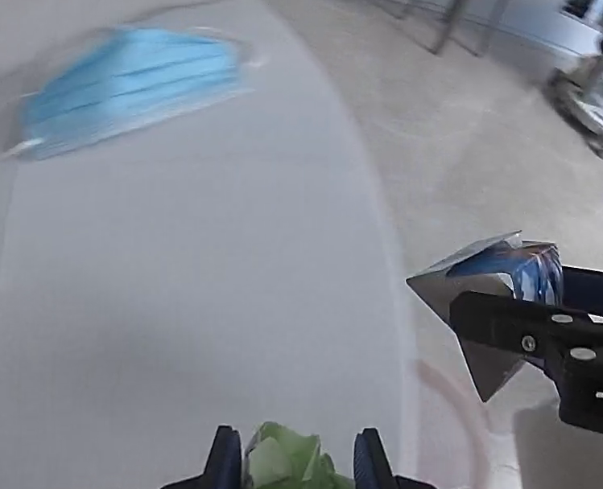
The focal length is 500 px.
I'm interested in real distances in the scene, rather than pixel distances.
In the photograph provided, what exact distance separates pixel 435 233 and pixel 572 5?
202.8 cm

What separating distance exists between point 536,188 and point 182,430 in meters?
1.757

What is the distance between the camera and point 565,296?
194 millimetres

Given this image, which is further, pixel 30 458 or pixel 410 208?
pixel 410 208

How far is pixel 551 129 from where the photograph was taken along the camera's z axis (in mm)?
1971

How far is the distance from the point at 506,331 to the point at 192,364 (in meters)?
0.152

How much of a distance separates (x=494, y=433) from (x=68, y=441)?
1.133 m

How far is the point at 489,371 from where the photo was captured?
0.621 feet

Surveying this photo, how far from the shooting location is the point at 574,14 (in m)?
2.347

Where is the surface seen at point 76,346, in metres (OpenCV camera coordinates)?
(-0.114, 0.048, 0.228)

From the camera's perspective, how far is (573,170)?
1848mm

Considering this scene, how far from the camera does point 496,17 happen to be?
1971mm

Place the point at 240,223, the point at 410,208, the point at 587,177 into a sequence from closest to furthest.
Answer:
the point at 240,223, the point at 410,208, the point at 587,177

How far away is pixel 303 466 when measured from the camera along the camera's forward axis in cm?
11.0

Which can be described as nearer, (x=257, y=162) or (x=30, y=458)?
(x=30, y=458)

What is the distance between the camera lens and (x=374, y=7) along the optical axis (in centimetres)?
212.8

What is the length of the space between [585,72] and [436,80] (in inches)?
30.75

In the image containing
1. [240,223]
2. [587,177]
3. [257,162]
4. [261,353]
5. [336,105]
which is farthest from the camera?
[587,177]

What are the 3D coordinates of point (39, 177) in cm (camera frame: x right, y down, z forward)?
(-16.3, -4.8, 28.0)

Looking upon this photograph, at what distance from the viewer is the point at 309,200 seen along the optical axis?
0.318 m

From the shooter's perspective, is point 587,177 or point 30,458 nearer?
point 30,458

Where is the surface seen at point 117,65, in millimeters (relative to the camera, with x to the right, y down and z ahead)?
(-116, -120, 293)

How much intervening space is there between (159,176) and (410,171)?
4.279 feet
